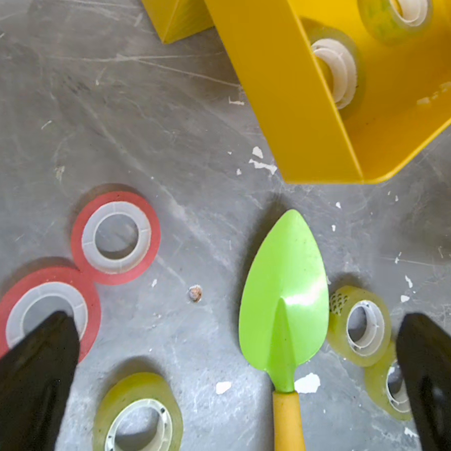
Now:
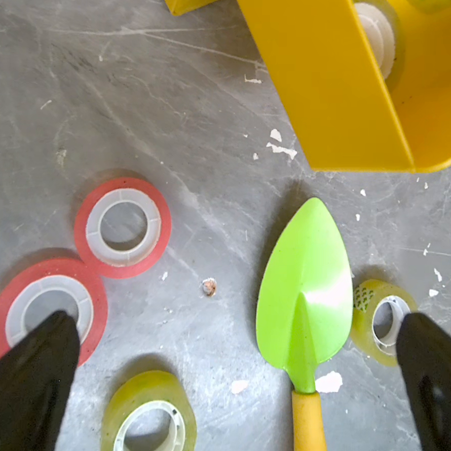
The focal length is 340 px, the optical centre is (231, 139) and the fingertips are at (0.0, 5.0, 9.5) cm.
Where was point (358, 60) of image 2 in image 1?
[315, 90]
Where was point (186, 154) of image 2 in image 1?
[175, 170]
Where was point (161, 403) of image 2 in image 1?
[149, 402]
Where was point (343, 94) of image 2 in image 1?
[307, 119]
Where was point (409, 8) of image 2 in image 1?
[371, 41]
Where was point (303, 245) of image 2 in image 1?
[282, 253]
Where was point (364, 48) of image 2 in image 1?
[320, 81]
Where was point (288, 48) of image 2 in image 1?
[262, 77]
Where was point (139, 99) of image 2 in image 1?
[131, 119]
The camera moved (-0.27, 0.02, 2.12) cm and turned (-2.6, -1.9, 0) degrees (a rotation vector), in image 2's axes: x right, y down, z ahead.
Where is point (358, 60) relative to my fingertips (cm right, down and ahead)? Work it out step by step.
Match in image 1: (315, 90)
Lens distortion: small
Corrected for the turn = (315, 90) rotated by (2.6, 1.9, 0) degrees = (328, 74)
Disparity in x = 328 - 358 = -30 px
Pixels from centre = 328 - 231 = 97 px
Depth = (focal length × move right - pixels from centre × move ahead) / disparity = (340 × (-0.27) - 97 × 2.12) / (-30) = (-91.8 - 205.64) / (-30) = -297.44 / (-30) = 9.9 cm
Right of the camera = (x - centre x) × depth / focal length = (358 - 231) × 9.9 / 340 = 3.7 cm
Down from the camera = (y - centre y) × depth / focal length = (60 - 139) × 9.9 / 340 = -2.3 cm
Offset = (right, down, depth) - fingertips = (3.7, -2.3, 9.9) - (0.0, 5.0, 9.5) = (3.7, -7.3, 0.4) cm
Would the fingertips close on that exact spot? no
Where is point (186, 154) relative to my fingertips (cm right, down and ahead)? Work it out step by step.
Match in image 1: (175, 170)
Lens distortion: small
Corrected for the turn = (175, 170) rotated by (2.6, 1.9, 0) degrees = (187, 154)
Disparity in x = 187 - 186 = 1 px, too small to triangulate
Estimated depth ≈ 21.6 cm
Right of the camera = (x - centre x) × depth / focal length = (186 - 231) × 21.6 / 340 = -2.9 cm
Down from the camera = (y - centre y) × depth / focal length = (154 - 139) × 21.6 / 340 = 1.0 cm
Offset = (right, down, depth) - fingertips = (-2.9, 1.0, 21.6) - (0.0, 5.0, 9.5) = (-2.9, -4.0, 12.1) cm
Would the fingertips close on that exact spot? no
